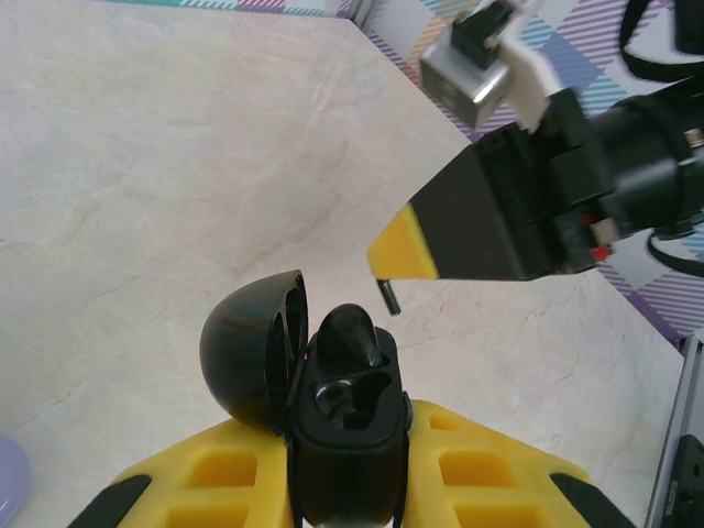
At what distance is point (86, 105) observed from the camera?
0.355m

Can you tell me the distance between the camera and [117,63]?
40.2 cm

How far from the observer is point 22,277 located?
0.838 feet

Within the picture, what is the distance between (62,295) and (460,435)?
0.880 feet

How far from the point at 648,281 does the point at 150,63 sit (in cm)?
70.1

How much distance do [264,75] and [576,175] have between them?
1.415ft

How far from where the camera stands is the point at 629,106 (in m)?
0.180

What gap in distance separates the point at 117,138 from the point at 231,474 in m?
0.355

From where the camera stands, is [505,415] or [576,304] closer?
[505,415]

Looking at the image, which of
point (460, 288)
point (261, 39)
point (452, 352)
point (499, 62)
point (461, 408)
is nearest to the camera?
point (499, 62)

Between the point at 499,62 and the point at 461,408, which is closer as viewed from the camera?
the point at 499,62

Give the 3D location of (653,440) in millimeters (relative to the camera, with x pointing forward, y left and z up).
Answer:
(432, -312, -177)

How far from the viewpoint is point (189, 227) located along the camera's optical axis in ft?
1.084

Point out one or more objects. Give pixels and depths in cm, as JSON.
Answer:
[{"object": "stem", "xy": [387, 295], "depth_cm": 21.6}, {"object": "black charging case", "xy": [343, 424], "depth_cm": 7.7}]

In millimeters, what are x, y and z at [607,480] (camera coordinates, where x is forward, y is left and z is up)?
(372, -228, -187)

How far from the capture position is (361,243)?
0.407 m

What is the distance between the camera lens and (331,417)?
77 millimetres

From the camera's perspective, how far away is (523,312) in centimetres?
45.7
